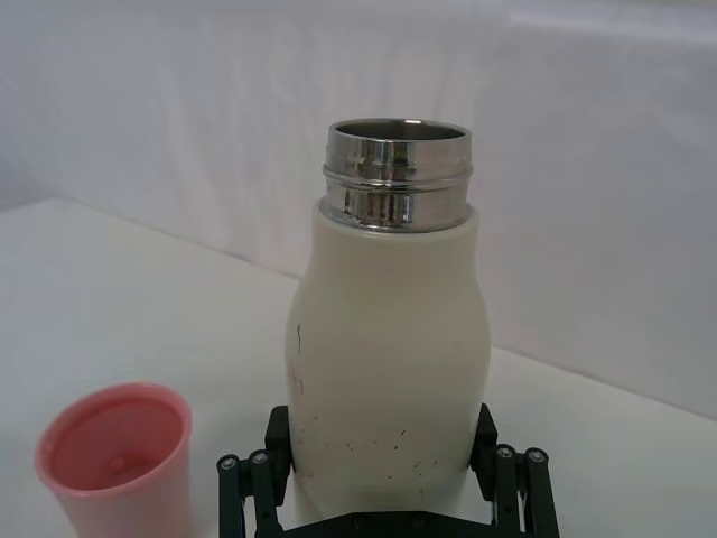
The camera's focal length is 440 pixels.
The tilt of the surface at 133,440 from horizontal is 83 degrees.
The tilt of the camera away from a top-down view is 61 degrees.
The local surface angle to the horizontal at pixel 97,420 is 80 degrees.
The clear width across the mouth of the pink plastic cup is 6.1 cm.
